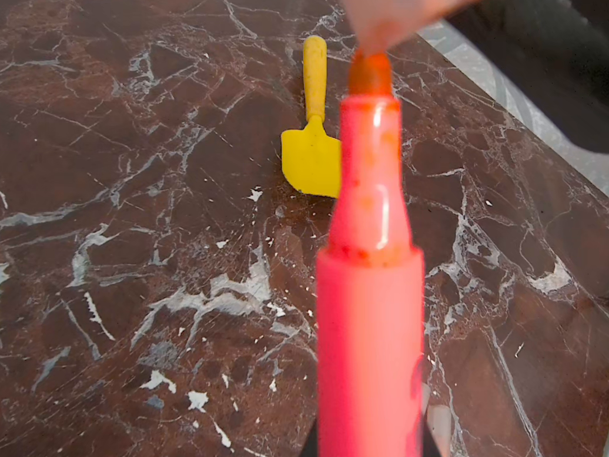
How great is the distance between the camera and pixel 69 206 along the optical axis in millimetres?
278

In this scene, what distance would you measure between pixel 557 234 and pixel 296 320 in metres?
0.31

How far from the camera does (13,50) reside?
1.110 ft

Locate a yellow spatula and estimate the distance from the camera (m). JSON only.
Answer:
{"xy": [314, 139], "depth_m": 0.363}

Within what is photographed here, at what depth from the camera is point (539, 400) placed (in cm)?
27.9

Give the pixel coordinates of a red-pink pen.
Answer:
(369, 292)

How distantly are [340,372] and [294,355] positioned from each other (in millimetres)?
214

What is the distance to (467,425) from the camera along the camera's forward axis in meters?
0.26

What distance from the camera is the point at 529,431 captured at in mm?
264

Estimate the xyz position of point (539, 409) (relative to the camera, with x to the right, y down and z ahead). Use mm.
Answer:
(174, 125, 275)

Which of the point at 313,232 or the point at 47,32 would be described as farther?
the point at 47,32

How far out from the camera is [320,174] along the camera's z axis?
0.33m

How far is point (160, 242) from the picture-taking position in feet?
0.92

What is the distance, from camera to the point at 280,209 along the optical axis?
0.32m

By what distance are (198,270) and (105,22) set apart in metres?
0.26

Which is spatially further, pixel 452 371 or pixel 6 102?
pixel 6 102

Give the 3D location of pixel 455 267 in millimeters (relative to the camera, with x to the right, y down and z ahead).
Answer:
(134, 32, 331)

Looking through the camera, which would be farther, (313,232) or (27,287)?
(313,232)

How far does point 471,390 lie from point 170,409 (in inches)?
7.57
